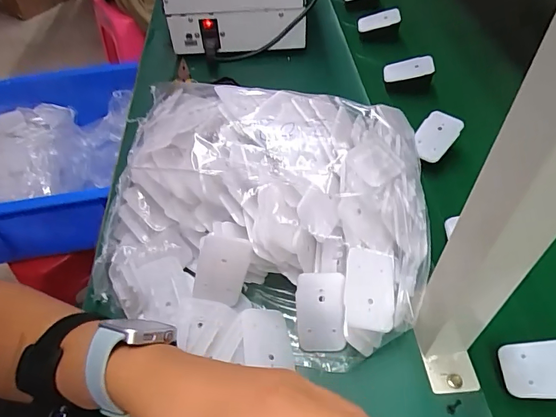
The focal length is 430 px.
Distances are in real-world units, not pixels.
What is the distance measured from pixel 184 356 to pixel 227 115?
250mm

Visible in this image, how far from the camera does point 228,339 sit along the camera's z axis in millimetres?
368

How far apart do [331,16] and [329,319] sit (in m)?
0.47

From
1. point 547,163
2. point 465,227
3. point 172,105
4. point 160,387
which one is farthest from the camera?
point 172,105

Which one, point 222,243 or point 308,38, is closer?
point 222,243

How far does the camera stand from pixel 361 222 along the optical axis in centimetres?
38.2

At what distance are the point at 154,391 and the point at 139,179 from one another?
0.804 ft

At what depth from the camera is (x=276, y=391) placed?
24.7 cm

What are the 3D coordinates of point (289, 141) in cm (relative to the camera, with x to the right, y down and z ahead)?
(1.1, -6.3, 39.9)

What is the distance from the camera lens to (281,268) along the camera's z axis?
39.0 cm

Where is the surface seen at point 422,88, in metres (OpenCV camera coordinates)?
(0.208, -0.173, 0.614)

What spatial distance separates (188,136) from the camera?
1.377 ft

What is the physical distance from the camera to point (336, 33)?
0.65 meters

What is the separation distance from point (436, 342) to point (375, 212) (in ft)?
0.39

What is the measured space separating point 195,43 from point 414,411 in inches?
23.58

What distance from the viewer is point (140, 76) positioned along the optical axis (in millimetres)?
792

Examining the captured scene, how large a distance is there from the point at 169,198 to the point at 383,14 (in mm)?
499

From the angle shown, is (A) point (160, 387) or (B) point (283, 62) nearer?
(A) point (160, 387)

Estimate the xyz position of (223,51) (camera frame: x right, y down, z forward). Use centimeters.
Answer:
(-8.7, -25.2, 68.5)

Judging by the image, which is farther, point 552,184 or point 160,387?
point 160,387

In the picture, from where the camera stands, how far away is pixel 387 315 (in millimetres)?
354

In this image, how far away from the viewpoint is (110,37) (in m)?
1.49

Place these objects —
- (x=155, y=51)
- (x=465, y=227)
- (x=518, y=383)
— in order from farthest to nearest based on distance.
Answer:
(x=155, y=51) > (x=518, y=383) > (x=465, y=227)
